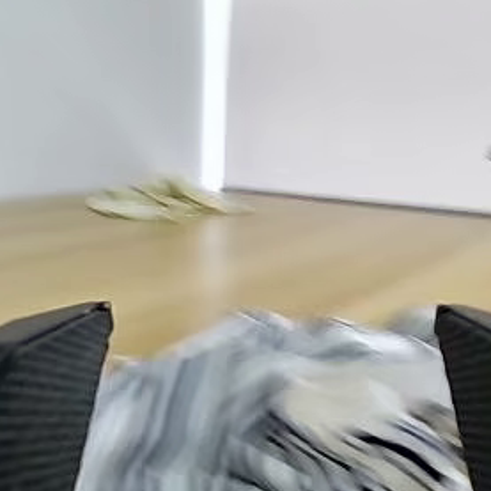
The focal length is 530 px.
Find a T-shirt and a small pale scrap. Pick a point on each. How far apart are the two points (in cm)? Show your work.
T-shirt: pixel (275, 468), depth ≈ 20.5 cm
Small pale scrap: pixel (158, 202), depth ≈ 87.8 cm
Gap in the image plane ≈ 24.2 cm
Depth gap = 87.8 − 20.5 = 67.3 cm
Total distance = √(gap in the image plane² + depth gap²) = √(24.2² + 67.3²) = 71.5 cm
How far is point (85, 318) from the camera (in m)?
0.091
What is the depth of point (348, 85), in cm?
101.3
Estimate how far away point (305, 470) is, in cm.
20.0
